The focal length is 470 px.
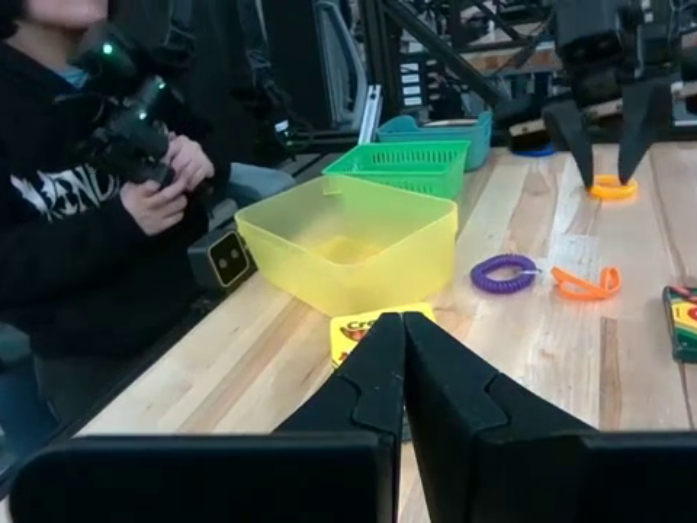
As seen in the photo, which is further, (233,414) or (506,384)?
(233,414)

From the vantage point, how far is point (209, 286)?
0.447 metres

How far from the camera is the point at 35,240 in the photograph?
0.490 metres

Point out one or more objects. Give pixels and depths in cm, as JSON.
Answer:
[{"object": "dark hoodie", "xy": [41, 189], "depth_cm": 52.3}]

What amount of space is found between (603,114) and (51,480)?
0.459 m

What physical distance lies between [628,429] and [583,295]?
0.126m

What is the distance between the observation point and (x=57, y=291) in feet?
1.648

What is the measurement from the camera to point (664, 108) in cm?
36.0

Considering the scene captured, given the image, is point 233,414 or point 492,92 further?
point 492,92

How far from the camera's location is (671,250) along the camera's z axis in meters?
0.387

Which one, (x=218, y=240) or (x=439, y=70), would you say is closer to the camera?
(x=218, y=240)

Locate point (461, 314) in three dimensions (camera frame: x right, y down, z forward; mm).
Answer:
(88, 41, 364)

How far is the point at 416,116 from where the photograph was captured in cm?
74.5

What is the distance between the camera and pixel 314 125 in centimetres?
94.1

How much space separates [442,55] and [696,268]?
462 mm

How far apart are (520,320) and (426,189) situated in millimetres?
205

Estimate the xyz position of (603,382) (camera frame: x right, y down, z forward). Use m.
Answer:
(0.156, 0.074, 0.280)

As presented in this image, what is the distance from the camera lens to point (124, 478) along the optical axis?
0.034 m
